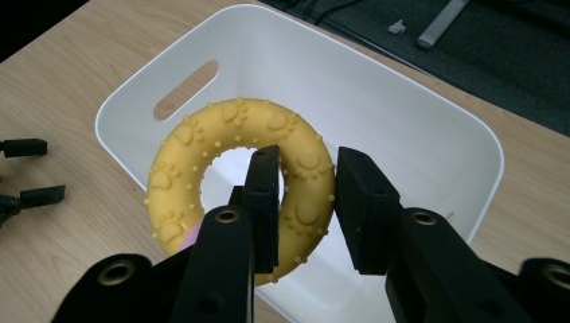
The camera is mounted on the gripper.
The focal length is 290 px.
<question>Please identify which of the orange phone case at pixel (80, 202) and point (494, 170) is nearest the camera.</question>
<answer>Not visible</answer>
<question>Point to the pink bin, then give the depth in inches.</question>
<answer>Not visible</answer>
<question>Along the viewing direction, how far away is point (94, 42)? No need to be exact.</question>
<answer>18 inches</answer>
